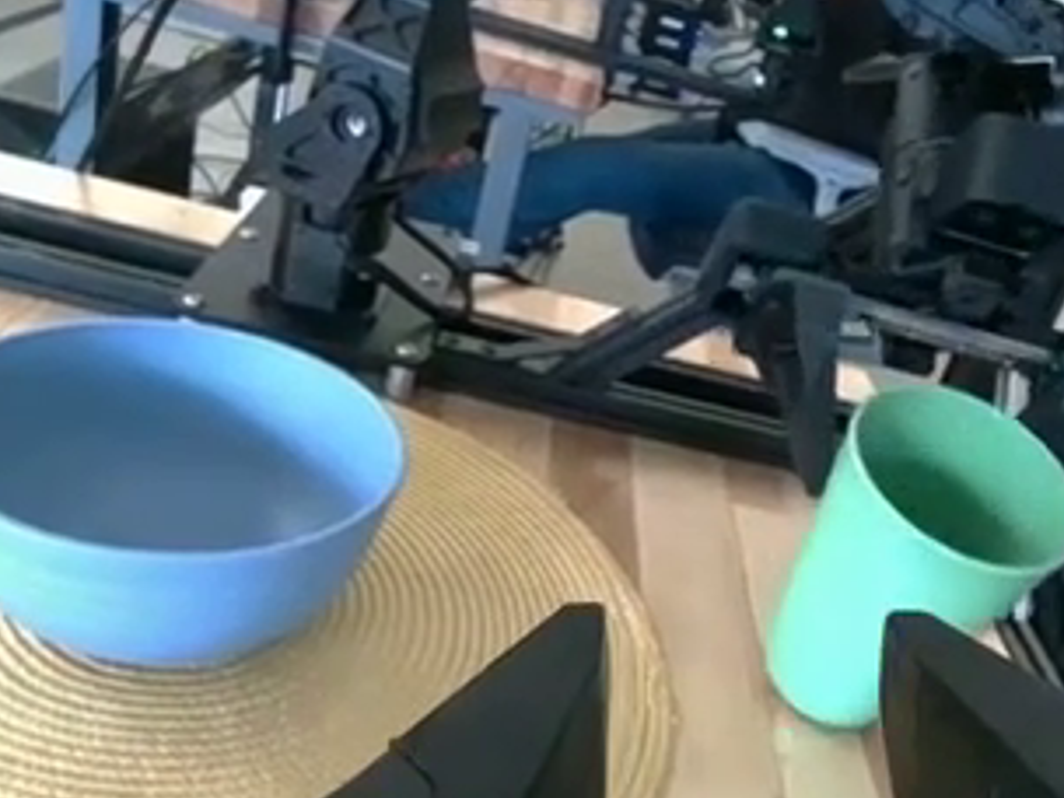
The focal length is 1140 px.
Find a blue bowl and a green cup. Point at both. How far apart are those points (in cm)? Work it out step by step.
Blue bowl: pixel (159, 463), depth ~ 42.5 cm
Green cup: pixel (971, 509), depth ~ 41.7 cm
Offset across the image ~ 30.3 cm
Depth offset = 42.5 - 41.7 = 0.8 cm
Straight-line distance = sqrt(offset across the image**2 + depth offset**2) = sqrt(30.3**2 + 0.8**2) = 30.3 cm
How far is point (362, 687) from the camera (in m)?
0.397
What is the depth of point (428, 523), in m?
0.495
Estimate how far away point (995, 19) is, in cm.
44.1
